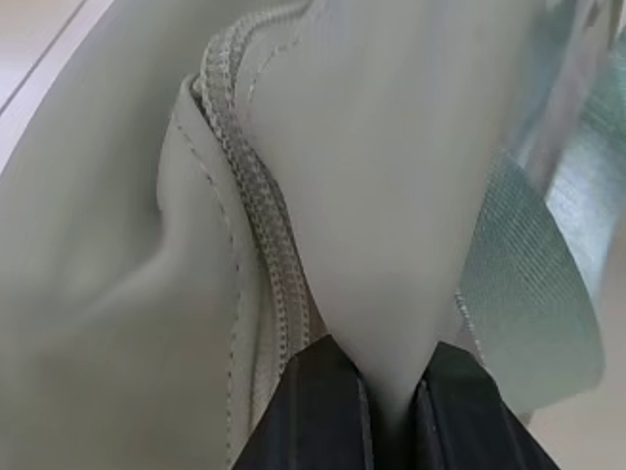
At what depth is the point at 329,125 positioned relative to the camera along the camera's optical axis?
0.292 feet

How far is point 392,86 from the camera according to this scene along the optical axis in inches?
3.40

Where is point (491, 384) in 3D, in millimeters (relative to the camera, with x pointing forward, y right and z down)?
(74, 18, 15)

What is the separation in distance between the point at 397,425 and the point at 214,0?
0.246 feet

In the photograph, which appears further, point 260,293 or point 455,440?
point 260,293

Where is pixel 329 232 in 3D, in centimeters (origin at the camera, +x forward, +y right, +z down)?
(8.4, 0.2, 0.0)

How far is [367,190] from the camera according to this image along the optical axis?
0.082m

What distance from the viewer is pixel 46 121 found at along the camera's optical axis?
0.398 ft

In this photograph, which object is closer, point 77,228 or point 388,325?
point 388,325

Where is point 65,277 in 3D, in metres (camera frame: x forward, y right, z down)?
(0.102, -0.034, 0.006)

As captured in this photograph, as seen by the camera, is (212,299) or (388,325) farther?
(212,299)

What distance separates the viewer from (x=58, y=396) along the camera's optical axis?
11.1cm

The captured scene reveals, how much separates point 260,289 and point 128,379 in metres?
0.026

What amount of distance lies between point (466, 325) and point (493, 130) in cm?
3.1

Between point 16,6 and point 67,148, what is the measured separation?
33.3 cm

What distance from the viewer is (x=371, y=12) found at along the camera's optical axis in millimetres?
93

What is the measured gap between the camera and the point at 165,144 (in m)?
0.109

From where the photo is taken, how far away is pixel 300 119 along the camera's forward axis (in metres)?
0.092

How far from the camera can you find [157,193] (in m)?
0.107

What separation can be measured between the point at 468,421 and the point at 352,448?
0.012 metres

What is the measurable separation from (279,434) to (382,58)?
45mm
